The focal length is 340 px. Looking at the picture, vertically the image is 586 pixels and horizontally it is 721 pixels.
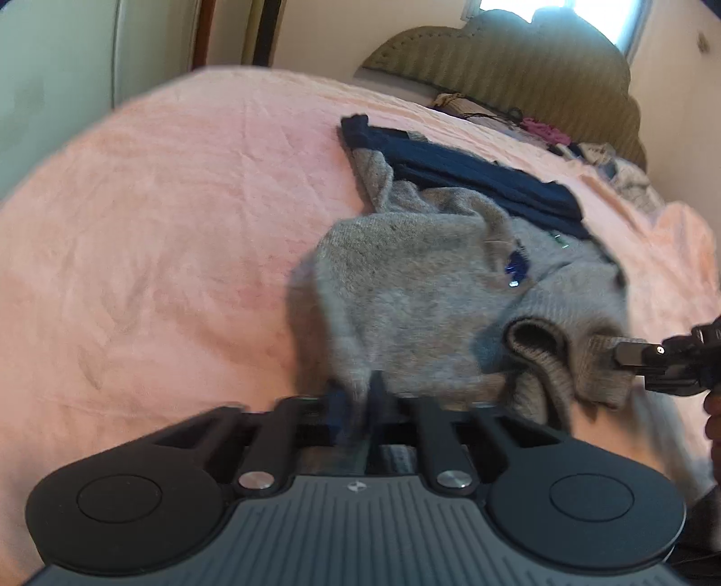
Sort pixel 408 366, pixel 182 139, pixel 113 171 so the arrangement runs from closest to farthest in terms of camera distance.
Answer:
pixel 408 366, pixel 113 171, pixel 182 139

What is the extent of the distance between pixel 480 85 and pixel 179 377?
170.8 cm

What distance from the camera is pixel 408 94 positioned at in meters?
1.34

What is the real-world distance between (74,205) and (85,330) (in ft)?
0.44

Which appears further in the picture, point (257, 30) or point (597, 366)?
point (257, 30)

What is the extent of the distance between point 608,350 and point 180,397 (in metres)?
0.24

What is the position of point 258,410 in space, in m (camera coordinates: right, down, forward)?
(-0.042, 0.047, 0.138)

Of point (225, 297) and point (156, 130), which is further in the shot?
point (156, 130)

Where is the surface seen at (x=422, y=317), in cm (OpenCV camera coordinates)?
(3.8, 0.9, 18.6)

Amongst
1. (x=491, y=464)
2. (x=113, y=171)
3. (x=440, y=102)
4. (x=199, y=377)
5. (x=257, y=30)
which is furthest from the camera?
(x=440, y=102)

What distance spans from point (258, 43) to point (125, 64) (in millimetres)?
555

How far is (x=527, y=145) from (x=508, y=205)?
607 mm

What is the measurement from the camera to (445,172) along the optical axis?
344mm

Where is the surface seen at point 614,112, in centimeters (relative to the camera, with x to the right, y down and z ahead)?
(154.4, -112.9, 131.7)

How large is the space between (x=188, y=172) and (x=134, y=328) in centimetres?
16.9

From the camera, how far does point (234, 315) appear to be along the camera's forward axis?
0.555ft

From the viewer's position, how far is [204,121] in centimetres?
34.0

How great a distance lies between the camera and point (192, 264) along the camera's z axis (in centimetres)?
18.4

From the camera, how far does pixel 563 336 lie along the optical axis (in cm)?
15.9

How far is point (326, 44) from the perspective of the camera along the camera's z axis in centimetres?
114.2

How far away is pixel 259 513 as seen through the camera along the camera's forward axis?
0.162 ft

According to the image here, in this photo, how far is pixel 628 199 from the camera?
3.548 ft
